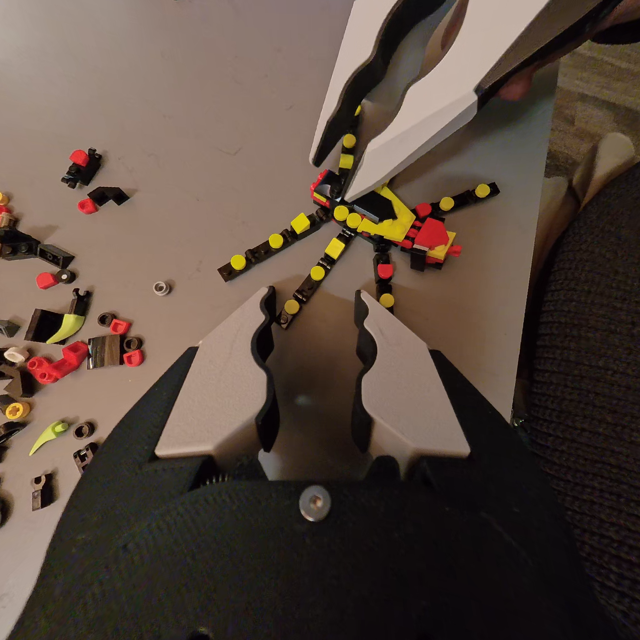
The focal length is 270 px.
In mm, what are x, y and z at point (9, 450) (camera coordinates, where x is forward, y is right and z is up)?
(129, -149, -62)

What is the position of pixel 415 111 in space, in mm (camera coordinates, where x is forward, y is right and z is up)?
(111, 40, 86)

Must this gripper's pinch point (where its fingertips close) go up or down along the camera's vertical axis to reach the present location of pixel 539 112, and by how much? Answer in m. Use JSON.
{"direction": "up", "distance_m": 0.136}

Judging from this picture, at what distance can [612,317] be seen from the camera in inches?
5.37

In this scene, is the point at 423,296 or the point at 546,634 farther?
the point at 423,296

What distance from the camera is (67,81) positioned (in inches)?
6.86

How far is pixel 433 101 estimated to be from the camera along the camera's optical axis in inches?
4.24

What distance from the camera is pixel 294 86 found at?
0.609ft

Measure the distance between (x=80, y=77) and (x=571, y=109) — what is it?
67.85 inches

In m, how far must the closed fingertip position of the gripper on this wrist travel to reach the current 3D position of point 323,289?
0.005

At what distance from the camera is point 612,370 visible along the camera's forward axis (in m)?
0.129

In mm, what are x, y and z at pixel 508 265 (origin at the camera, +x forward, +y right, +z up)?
(167, 117, 34)

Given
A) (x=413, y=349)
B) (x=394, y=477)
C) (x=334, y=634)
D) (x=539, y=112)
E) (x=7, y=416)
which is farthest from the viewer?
(x=539, y=112)

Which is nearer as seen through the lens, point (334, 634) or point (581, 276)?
point (334, 634)

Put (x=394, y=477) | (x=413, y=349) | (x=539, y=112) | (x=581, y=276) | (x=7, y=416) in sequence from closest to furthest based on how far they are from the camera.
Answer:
(x=394, y=477) < (x=413, y=349) < (x=7, y=416) < (x=581, y=276) < (x=539, y=112)

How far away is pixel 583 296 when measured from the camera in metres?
0.146

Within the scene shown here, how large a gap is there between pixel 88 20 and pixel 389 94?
8.59 inches

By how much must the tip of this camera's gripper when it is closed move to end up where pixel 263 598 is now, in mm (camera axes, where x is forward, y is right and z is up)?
(-113, -8, -55)

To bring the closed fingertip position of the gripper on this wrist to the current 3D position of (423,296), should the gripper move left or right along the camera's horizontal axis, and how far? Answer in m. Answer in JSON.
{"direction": "right", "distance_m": 0.061}

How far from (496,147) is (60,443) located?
12.25 inches

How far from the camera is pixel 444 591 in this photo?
40 millimetres

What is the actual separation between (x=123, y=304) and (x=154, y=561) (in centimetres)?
14.0

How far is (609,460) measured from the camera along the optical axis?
0.119m

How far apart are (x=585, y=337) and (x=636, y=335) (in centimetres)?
1.8

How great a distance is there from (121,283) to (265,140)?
0.409 feet

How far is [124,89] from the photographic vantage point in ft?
0.577

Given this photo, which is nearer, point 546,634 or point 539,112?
point 546,634
